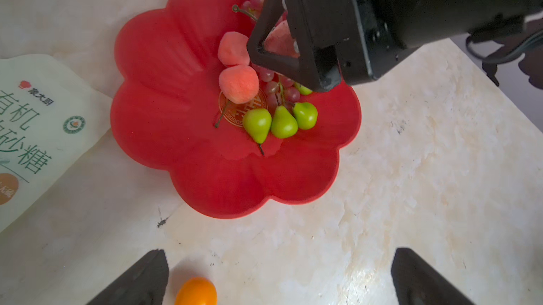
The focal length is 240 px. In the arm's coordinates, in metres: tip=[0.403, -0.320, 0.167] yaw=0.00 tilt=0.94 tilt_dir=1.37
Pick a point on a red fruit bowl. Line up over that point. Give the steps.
Red fruit bowl: at (164, 107)
Where the gripper would land: (233, 256)
Offset right in the image ≈ -0.081 m
Offset up in the image ≈ 0.129 m
Image right, in the arm's axes = (cos(yaw), sin(yaw)) = (cos(0.00), sin(0.00)) = (1.000, 0.000)
Image up, in the arm's axes = (-sin(yaw), cos(yaw)) = (0.000, 1.000)
Move = offset right × image right + offset up × image up = -0.081 × (1.000, 0.000) + 0.129 × (0.000, 1.000) = (-0.081, 0.129) m
Target = tip + move = (0.403, -0.320) + (-0.081, 0.129) = (0.322, -0.191) m
Length of the move = √((-0.081)² + 0.129²) = 0.152 m
Lined up before the move (within 0.02 m)? 0.152 ≥ 0.02, so no
